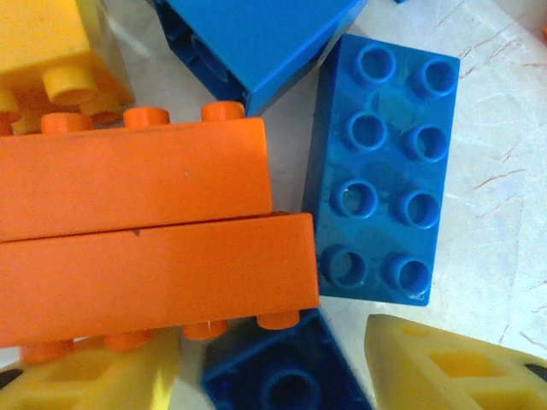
Measured from the camera, the spot at pixel (519, 192) sits behind the blue eight-stud brick located at (385, 162) by 3 cm.
From the spot at pixel (275, 109) to the small dark-blue lego located at (286, 375) it is 7 cm.
Looking through the camera, the small dark-blue lego located at (286, 375) is about 8 cm away.
The camera sees the spot at pixel (275, 109) at a depth of 10 cm.
The distance between the lens and the spot at pixel (278, 94) is 9 cm.
The spot at pixel (459, 265) is at a depth of 10 cm.
